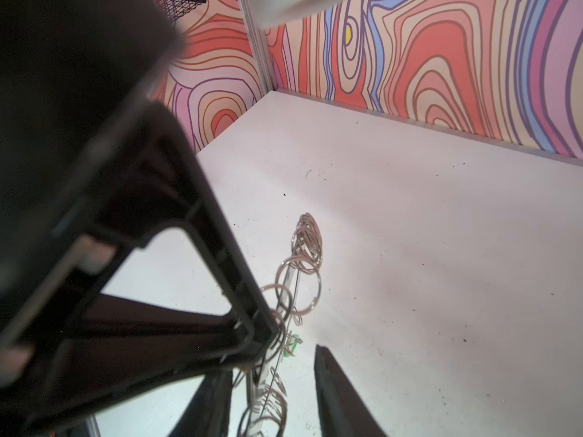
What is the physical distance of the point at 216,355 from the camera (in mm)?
74

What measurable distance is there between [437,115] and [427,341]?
1.363ft

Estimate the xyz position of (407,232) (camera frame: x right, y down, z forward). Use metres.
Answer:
(0.175, 0.020, 0.390)

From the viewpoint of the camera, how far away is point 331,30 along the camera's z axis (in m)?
0.548

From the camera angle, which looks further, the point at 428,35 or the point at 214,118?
the point at 214,118

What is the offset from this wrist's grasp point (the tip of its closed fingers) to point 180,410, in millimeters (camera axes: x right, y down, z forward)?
(-135, 185, 213)

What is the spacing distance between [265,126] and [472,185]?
455mm

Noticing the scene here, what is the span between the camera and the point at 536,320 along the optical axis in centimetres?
30.0

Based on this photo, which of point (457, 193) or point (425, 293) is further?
point (457, 193)

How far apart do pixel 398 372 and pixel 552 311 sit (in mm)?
183

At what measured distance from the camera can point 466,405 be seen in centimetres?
26.9

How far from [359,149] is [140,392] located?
20.39 inches

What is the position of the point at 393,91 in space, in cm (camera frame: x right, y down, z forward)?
(21.5, -25.6, 54.4)

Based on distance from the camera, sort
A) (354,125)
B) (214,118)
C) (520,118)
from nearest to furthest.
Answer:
1. (520,118)
2. (354,125)
3. (214,118)

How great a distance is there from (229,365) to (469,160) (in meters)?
0.505

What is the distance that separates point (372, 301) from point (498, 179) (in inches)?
10.92

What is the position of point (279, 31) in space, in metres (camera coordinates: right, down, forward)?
(-0.034, -0.456, 0.634)

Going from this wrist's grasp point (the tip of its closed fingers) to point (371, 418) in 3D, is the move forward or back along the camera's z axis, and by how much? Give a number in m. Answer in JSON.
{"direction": "back", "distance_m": 0.031}

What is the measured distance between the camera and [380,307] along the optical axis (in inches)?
13.25

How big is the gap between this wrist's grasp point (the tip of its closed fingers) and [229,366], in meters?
0.019

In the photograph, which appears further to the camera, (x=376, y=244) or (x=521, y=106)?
(x=521, y=106)

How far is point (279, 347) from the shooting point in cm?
9.8

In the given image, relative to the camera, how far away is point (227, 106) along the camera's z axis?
0.695 metres

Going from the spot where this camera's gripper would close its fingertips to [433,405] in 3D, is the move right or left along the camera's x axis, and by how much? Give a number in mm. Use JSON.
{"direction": "right", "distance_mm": 158}

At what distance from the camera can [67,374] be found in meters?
0.049

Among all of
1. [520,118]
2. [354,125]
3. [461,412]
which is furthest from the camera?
[354,125]

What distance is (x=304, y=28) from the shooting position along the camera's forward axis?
58.4cm
